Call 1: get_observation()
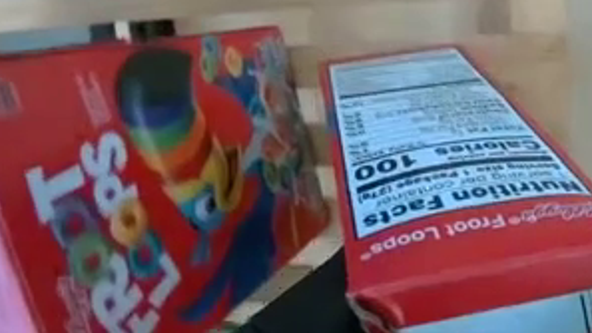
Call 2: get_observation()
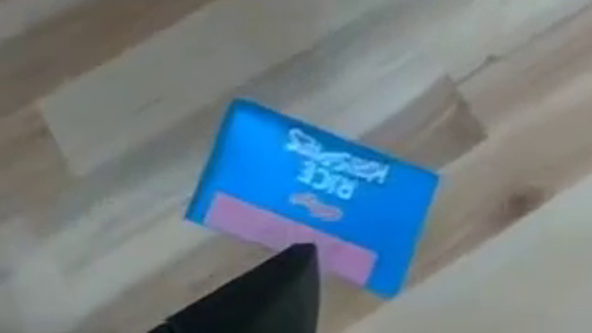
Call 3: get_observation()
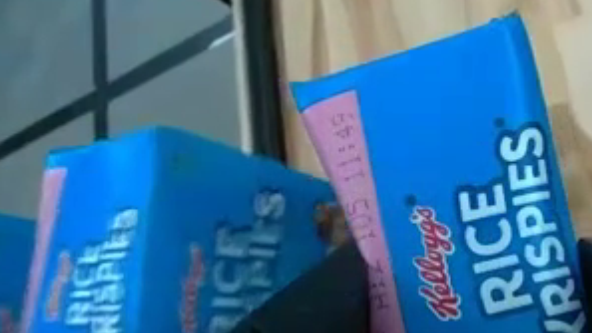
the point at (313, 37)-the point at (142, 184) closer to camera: point at (142, 184)
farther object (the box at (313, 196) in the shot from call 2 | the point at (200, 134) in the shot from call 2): point at (200, 134) in the shot from call 2
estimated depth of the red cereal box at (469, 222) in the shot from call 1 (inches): 3.3
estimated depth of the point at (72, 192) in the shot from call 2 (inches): 13.7
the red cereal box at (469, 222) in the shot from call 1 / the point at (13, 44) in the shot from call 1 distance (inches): 9.6
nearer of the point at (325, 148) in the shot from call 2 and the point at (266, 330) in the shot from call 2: point at (266, 330) in the shot from call 2
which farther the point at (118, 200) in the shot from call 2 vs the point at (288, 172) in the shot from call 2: point at (118, 200) in the shot from call 2
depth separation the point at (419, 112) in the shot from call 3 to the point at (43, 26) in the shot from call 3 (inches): 103.6
